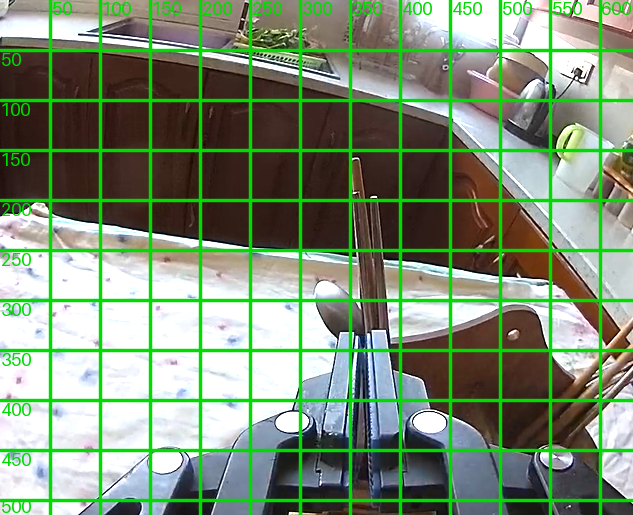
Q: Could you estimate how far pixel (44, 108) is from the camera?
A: ~98.7 cm
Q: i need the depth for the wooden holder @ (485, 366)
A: ~19.7 cm
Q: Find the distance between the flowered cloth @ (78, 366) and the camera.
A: ~28.5 cm
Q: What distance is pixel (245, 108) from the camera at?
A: ~107.4 cm
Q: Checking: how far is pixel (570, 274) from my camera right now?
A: ~61.4 cm
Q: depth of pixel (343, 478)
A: ~7.0 cm
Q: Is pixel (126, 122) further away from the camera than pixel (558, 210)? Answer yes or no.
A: Yes
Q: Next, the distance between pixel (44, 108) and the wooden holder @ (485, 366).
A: ~131.0 cm
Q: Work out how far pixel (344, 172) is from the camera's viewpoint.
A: ~121.7 cm
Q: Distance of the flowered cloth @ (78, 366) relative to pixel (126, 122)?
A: ~97.1 cm
